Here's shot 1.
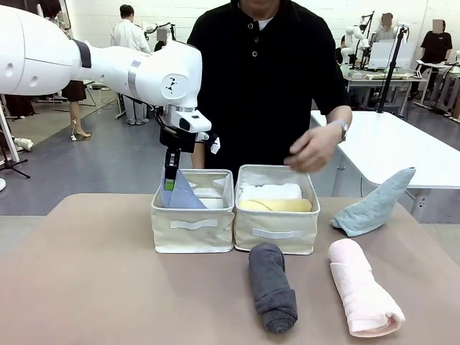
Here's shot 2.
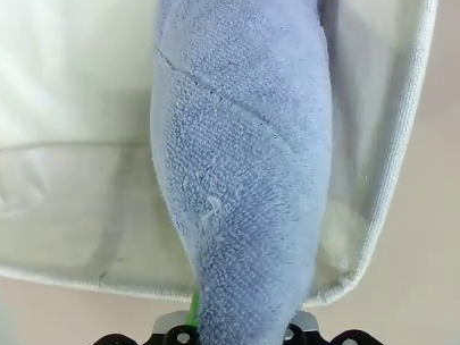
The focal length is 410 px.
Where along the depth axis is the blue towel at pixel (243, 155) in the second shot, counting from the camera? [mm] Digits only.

126

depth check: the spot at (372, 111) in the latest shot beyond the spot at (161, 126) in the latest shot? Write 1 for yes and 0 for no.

1

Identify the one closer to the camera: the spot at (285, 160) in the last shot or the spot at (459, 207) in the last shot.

spot at (285, 160) in the last shot

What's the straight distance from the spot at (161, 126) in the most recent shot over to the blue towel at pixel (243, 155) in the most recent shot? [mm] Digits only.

33

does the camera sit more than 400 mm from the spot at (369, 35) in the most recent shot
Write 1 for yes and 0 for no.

0

